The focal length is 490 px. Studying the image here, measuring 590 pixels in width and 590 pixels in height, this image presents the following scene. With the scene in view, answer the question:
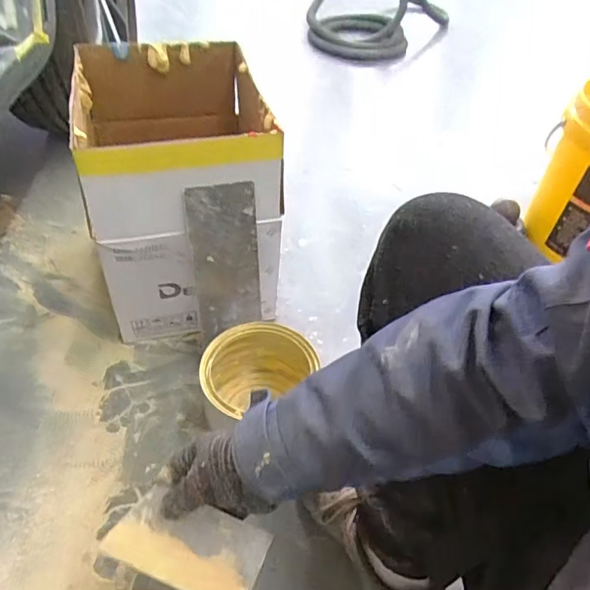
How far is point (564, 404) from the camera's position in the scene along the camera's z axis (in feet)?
0.940

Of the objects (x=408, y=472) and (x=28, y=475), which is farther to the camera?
(x=28, y=475)

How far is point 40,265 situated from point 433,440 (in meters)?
0.877

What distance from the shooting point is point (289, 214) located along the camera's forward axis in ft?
3.530

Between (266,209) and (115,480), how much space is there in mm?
434

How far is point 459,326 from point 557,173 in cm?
68.5

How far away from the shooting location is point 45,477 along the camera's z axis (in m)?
0.678

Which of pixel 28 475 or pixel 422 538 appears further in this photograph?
pixel 28 475

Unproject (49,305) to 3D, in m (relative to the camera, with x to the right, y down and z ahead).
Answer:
(-0.444, 0.020, 0.891)

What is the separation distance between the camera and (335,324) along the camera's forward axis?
0.892 meters

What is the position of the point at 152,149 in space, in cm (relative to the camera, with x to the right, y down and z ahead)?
(-17.9, -18.4, 62.2)

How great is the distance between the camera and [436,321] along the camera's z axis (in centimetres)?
36.2

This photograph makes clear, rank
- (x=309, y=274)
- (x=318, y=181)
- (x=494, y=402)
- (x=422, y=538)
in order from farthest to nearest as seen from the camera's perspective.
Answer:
(x=318, y=181)
(x=309, y=274)
(x=422, y=538)
(x=494, y=402)

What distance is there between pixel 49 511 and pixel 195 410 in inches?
8.89

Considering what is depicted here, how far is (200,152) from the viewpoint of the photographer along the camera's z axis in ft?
2.092

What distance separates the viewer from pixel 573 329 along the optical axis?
0.267 metres

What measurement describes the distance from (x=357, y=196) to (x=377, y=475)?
2.948 ft

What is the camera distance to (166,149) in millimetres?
625

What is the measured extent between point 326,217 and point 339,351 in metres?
0.366

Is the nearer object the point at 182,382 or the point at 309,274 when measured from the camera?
the point at 182,382

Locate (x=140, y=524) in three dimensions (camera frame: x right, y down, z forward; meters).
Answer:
(-0.142, 0.212, 0.456)

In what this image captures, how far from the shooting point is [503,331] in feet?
1.082

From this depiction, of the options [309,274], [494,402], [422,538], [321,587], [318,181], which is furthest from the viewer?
[318,181]
